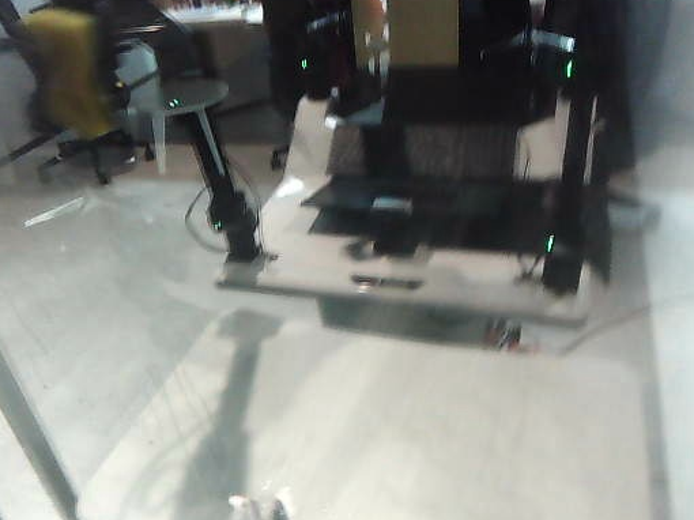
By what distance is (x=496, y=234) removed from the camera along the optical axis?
1243 millimetres

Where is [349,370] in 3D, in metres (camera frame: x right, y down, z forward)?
(0.003, 0.183, 1.020)

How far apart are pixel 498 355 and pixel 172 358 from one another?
56.3cm

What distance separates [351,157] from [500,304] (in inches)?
24.60

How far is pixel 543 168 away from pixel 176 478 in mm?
1025

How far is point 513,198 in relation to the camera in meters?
1.318

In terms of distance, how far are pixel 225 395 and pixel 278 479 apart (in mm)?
200

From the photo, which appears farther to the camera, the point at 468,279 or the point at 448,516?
the point at 468,279

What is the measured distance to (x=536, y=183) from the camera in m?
1.381

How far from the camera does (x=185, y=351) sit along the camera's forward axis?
3.623 ft

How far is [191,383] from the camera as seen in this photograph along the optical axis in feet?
3.385

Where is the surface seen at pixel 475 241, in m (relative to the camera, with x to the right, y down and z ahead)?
(0.259, -0.037, 1.257)

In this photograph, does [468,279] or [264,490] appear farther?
[468,279]

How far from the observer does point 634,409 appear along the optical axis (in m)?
0.914

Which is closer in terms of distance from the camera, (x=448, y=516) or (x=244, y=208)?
(x=448, y=516)

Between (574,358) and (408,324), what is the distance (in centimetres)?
27.7

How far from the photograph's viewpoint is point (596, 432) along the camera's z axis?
88.0 cm

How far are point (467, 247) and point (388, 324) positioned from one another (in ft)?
0.849

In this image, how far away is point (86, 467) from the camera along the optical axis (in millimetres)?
896

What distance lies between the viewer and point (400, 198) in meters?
1.285

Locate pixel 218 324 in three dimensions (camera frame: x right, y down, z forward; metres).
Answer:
(-0.244, 0.123, 1.163)
